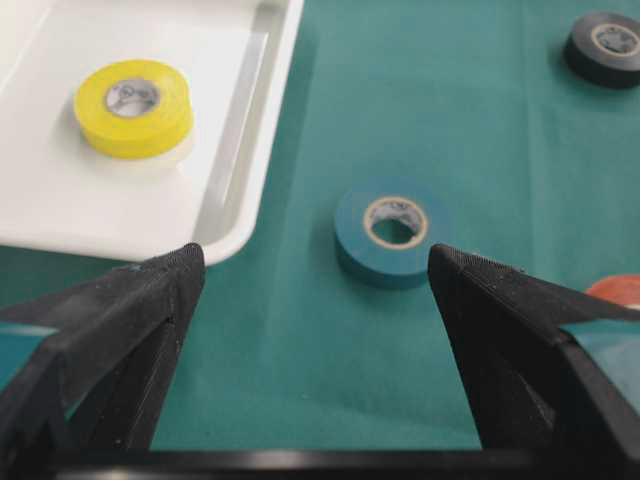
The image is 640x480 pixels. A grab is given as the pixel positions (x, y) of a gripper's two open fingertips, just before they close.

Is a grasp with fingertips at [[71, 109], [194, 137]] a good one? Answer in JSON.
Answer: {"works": true}

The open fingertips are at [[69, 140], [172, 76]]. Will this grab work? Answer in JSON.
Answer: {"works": true}

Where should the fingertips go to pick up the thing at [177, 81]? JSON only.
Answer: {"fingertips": [[68, 129], [201, 103]]}

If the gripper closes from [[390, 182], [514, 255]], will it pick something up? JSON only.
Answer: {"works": false, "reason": "slips"}

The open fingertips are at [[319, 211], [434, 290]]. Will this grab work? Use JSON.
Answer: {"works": true}

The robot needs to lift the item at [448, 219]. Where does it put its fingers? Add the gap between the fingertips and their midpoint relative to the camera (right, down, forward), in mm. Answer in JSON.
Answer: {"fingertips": [[319, 218], [465, 253]], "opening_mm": 90, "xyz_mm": [46, 3, 388]}

